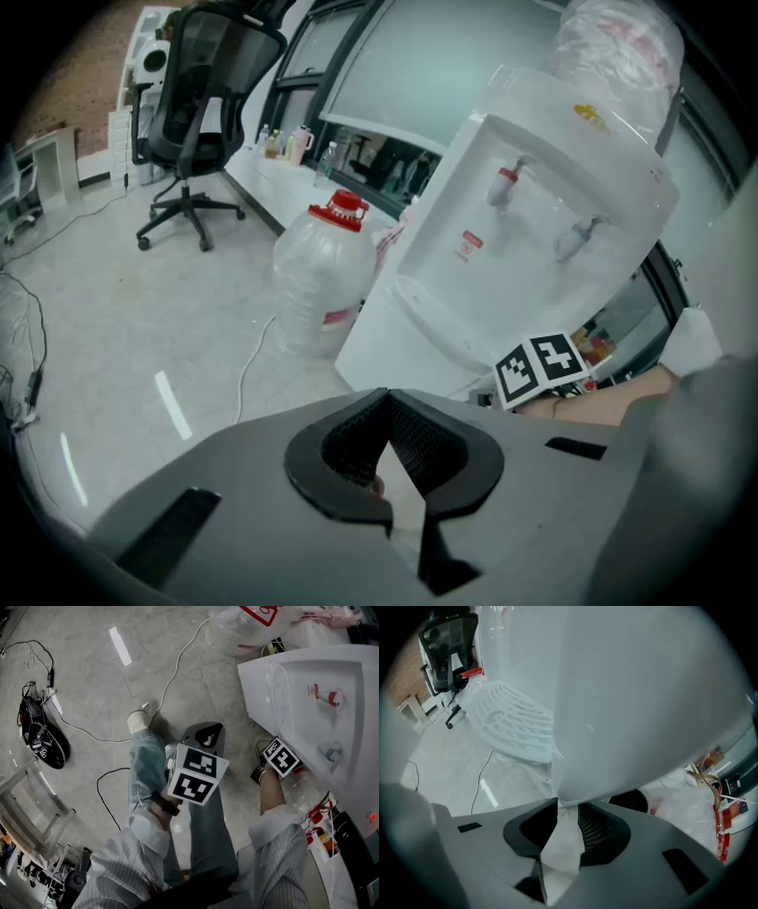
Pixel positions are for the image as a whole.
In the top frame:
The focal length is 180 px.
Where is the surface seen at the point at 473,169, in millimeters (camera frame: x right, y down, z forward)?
(127, -187, 204)

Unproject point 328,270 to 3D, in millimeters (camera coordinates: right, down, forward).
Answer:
(-119, -69, 378)

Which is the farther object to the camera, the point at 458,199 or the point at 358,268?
the point at 358,268

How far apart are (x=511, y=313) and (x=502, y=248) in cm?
10.0

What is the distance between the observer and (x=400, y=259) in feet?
1.00

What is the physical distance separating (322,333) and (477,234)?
0.47 meters

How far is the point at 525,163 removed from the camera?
5.64 inches

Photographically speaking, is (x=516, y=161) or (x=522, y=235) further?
(x=522, y=235)

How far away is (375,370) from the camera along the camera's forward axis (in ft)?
1.48

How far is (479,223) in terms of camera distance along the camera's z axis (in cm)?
23.4

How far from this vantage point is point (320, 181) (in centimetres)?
75.0

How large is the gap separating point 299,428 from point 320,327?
0.46 meters

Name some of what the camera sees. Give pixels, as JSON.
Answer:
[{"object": "large clear bottle", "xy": [319, 278]}, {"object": "black office chair", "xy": [195, 84]}]

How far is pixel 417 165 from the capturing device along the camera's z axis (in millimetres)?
820

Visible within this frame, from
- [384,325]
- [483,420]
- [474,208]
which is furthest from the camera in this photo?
[384,325]

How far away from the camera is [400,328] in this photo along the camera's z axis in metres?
0.35

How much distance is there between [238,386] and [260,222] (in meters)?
1.10

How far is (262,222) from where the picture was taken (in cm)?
104.9
